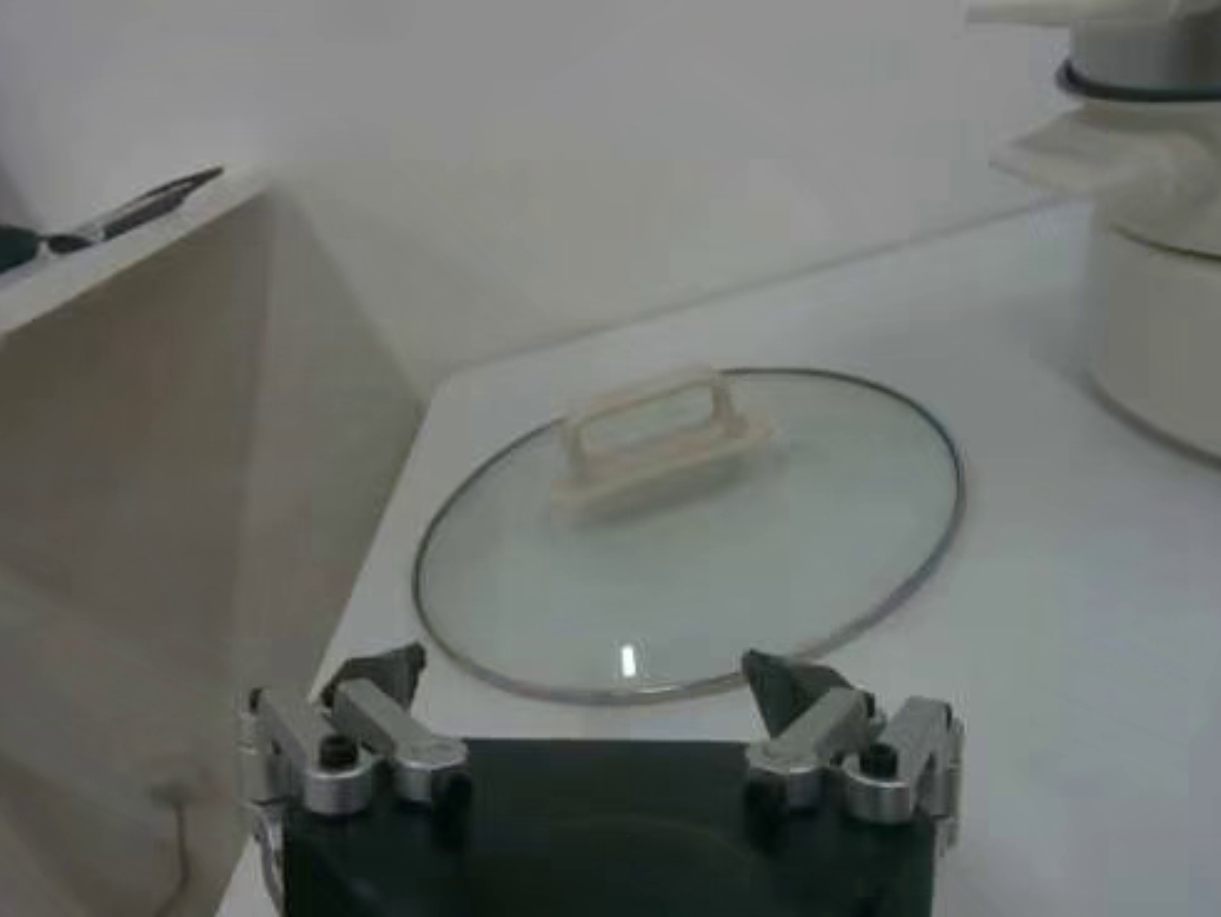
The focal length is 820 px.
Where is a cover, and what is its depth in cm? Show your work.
Position in the image: (751, 534)
Opposite edges: (419, 618), (958, 454)
Span in the image = sqrt((958 - 419)**2 + (618 - 454)**2) = 563 px
True span ~ 27.1 cm
Depth = focal length * true span / span in the image = 820 * 27.1 / 563 = 39.5 cm
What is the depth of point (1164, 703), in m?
0.252
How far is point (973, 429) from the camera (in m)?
0.408
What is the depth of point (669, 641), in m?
0.338
